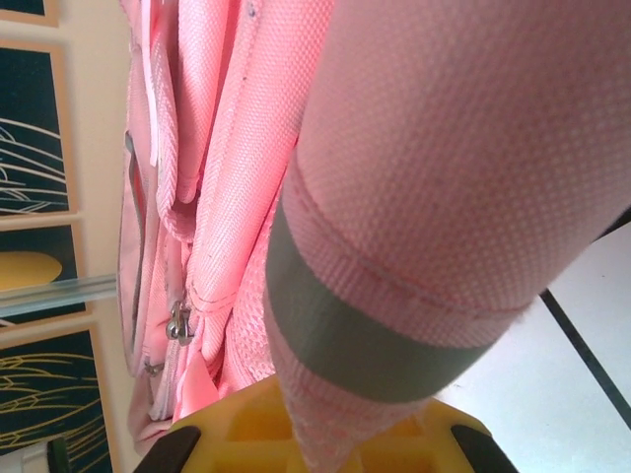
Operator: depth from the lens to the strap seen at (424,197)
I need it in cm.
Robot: Approximately 4.6 cm.
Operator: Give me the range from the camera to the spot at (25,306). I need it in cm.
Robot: Approximately 80.0 cm.
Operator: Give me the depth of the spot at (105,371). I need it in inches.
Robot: Approximately 32.0 in.
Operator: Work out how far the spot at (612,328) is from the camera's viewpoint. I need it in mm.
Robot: Approximately 110 mm.
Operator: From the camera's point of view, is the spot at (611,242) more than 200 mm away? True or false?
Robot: False.
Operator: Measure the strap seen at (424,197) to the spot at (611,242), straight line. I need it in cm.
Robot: Approximately 9.3 cm.
